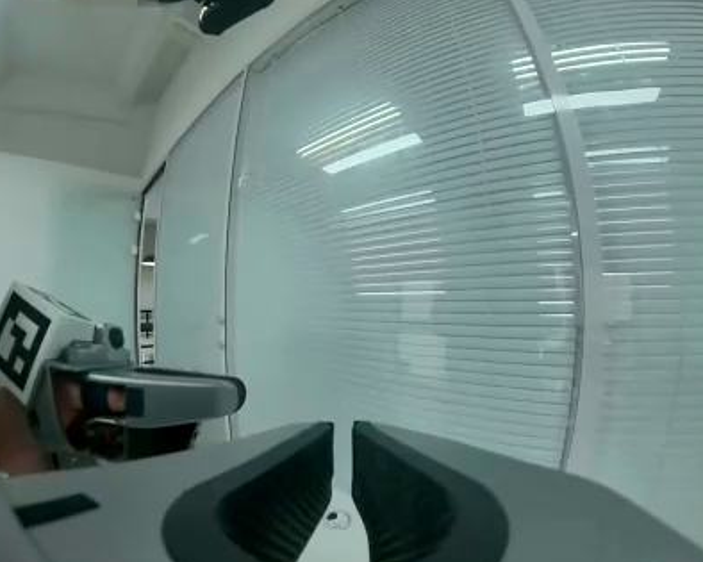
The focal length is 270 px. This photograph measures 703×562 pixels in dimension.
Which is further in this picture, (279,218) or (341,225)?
(279,218)

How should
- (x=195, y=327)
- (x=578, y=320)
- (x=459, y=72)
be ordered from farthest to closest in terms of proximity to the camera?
(x=195, y=327)
(x=459, y=72)
(x=578, y=320)

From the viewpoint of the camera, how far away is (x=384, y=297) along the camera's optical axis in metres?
0.607

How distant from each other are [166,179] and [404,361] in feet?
6.918

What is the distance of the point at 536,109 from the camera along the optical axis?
0.409 meters

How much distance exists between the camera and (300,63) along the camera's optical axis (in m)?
0.878

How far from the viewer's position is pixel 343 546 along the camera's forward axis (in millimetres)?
410

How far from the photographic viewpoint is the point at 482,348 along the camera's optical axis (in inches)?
18.42

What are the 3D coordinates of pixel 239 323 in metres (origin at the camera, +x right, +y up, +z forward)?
(-0.410, -0.155, 0.941)

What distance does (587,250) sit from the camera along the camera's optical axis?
346mm

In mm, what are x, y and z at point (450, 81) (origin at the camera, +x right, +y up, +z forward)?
(224, 459, 521)

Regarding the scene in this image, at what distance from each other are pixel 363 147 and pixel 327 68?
39.7cm

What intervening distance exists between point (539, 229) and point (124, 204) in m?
3.219

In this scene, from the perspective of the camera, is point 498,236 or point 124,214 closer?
point 498,236

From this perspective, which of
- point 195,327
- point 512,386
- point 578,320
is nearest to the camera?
point 578,320

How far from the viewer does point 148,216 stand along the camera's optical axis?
7.680 ft

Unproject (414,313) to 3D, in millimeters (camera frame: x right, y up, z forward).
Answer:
(134, -68, 559)

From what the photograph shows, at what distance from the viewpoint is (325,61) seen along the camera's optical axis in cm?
79.2

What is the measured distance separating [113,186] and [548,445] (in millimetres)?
3473

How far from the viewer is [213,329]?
1.050m

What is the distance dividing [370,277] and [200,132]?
1494 mm

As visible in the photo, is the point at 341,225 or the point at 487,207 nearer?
the point at 487,207

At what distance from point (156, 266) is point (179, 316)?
660 mm
